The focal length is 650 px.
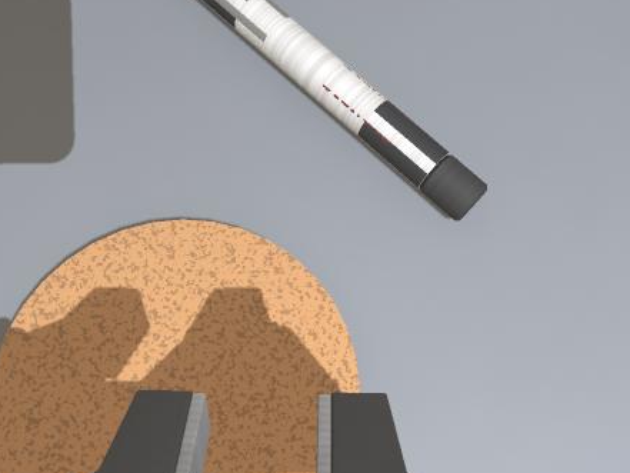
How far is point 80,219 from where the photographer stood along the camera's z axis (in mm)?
181

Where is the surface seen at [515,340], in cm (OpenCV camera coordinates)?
(5.5, 2.9, 17.6)

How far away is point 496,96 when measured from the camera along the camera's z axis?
0.648 ft

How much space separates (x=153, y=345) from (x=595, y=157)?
138 millimetres

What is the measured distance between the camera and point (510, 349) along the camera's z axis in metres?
0.175

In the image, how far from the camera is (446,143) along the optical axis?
0.630 feet

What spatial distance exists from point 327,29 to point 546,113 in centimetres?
7.2

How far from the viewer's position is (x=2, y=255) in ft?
0.580

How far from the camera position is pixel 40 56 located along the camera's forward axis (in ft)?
0.638

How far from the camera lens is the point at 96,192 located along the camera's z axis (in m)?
0.183

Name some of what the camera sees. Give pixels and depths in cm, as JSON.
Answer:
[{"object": "coaster", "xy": [176, 336], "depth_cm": 16.8}, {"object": "marker", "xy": [309, 63], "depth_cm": 18.3}]

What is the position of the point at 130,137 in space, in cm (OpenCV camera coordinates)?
(-5.3, -2.8, 18.8)

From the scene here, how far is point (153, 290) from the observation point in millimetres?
172
